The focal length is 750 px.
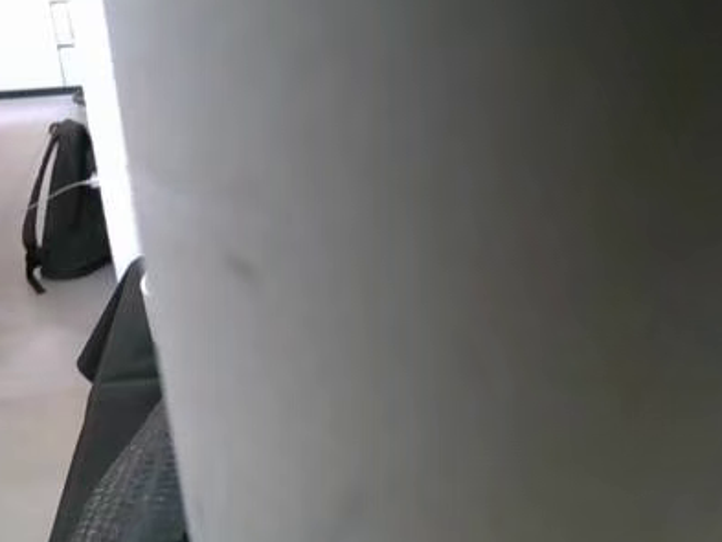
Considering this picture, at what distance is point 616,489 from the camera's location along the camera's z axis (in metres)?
0.055

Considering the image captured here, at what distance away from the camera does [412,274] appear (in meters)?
0.050

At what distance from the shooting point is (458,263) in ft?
0.161

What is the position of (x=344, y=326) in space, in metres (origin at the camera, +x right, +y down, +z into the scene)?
(-0.001, 0.004, 0.053)

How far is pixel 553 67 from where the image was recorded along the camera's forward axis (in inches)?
1.71

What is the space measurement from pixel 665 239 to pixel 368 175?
1.9 centimetres

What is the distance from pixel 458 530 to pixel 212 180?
3.2cm

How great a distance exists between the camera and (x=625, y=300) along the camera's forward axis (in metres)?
0.049

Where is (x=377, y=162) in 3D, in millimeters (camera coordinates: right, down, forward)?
(1, -7, 48)

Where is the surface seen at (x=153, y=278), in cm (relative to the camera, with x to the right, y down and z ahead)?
(-1.7, 0.1, 6.2)

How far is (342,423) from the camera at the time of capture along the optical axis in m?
0.056

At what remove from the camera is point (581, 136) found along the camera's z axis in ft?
0.147

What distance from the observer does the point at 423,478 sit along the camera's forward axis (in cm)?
5.6

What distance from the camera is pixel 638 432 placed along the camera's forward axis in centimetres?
5.3

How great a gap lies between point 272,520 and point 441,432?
0.059 ft

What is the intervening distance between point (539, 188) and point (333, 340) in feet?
0.060

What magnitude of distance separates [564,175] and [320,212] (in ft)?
0.053
